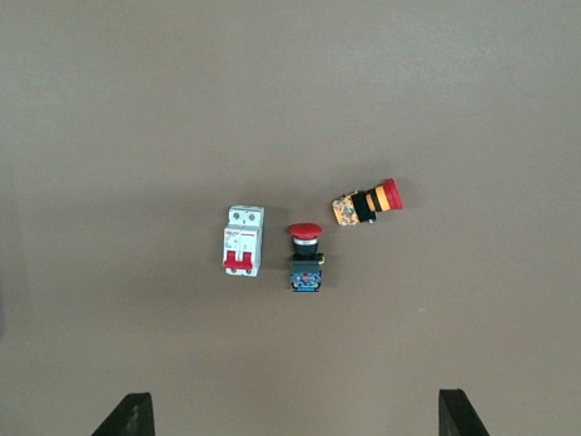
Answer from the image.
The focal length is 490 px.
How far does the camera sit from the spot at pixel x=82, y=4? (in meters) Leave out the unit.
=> 0.562
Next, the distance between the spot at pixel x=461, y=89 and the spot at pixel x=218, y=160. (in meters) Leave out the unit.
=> 0.293
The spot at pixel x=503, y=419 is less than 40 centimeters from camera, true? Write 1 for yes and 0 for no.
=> 0
